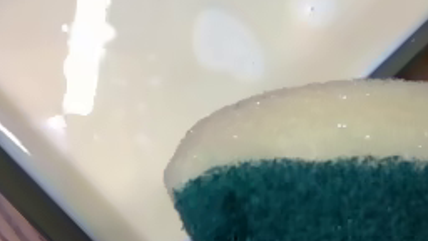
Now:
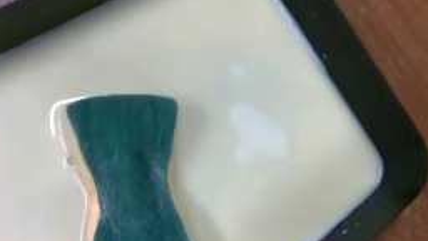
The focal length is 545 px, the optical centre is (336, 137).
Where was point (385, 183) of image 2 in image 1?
out of view
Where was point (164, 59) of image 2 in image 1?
out of view
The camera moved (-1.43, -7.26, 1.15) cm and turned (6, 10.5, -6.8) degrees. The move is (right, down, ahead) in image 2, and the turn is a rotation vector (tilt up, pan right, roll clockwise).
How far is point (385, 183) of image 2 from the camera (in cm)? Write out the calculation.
Same point in image 1: out of view, so can't triangulate
Depth by eye: about 33.3 cm
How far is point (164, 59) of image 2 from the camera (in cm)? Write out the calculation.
Same point in image 1: out of view, so can't triangulate
Depth by eye: about 29.2 cm
